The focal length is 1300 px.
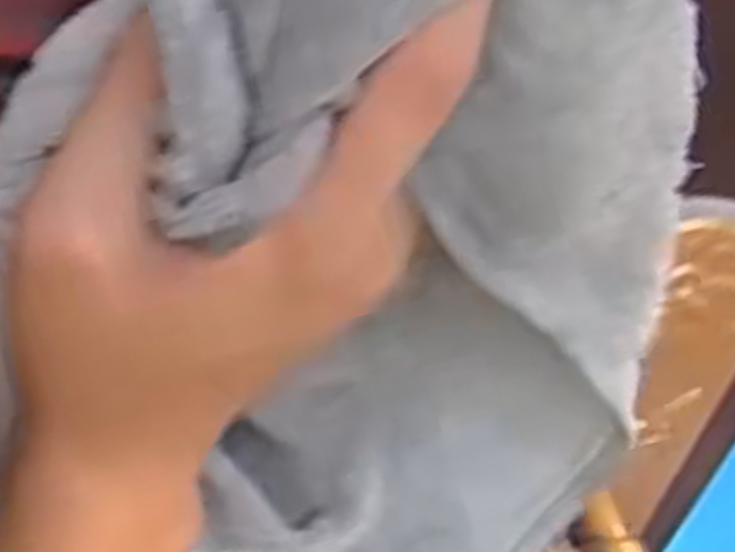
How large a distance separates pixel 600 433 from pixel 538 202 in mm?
150

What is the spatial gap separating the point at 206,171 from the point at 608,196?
9.0 centimetres

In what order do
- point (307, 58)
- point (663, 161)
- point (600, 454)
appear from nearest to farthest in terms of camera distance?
point (307, 58), point (663, 161), point (600, 454)

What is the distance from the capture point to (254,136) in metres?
0.24

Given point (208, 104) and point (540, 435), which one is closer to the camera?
point (208, 104)

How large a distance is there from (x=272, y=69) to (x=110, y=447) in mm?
96

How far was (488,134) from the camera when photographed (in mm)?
259

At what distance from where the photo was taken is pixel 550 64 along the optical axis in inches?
9.75

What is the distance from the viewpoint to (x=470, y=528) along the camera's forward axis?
1.367ft

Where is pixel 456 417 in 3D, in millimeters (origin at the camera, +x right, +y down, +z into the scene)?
(27, 44, 407)

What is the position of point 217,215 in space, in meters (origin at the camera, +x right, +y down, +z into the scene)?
(-0.028, -0.011, 0.243)

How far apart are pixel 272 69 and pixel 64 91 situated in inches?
2.12

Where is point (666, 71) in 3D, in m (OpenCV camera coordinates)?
(0.061, -0.042, 0.272)

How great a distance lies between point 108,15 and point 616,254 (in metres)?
0.13

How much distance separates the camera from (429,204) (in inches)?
10.80

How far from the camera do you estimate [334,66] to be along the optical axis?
233 mm

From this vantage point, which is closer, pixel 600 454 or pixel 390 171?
pixel 390 171

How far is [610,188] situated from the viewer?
279mm

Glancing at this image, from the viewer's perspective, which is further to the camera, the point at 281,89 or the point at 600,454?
the point at 600,454

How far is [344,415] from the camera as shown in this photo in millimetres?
343

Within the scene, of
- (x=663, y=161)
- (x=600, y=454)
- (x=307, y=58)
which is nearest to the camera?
(x=307, y=58)

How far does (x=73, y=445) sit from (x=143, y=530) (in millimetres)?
29

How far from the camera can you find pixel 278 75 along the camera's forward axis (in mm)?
234
